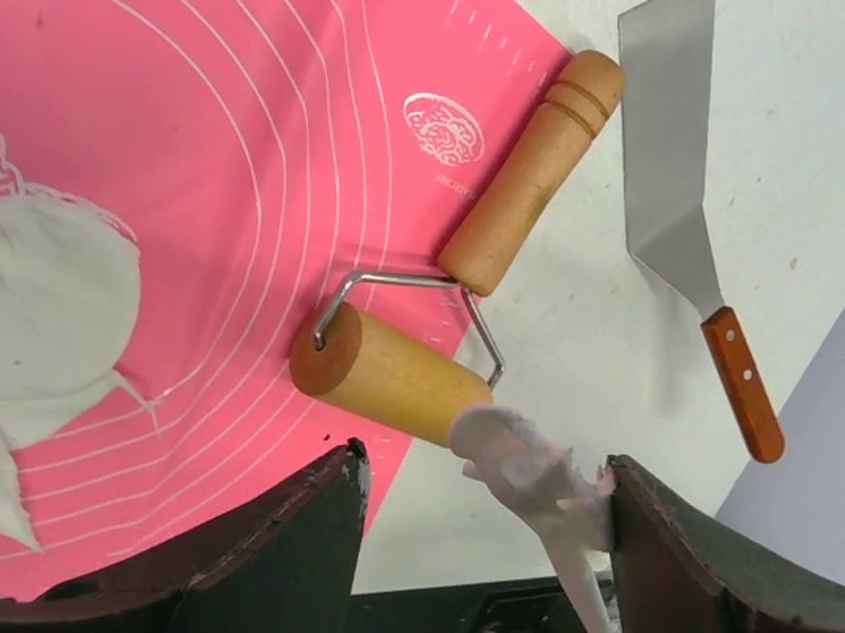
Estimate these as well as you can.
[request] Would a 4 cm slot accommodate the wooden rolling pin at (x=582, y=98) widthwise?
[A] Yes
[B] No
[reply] [A]
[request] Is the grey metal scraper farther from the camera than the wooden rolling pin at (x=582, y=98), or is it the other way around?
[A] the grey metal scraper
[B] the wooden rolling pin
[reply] [A]
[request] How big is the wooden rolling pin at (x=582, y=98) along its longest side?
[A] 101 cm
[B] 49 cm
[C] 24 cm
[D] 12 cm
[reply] [D]
